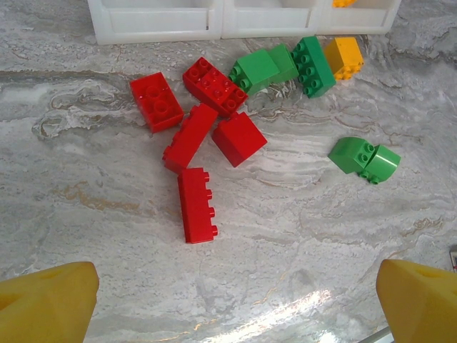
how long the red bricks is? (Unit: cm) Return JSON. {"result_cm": 6.3}
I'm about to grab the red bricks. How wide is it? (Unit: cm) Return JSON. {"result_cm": 2.4}
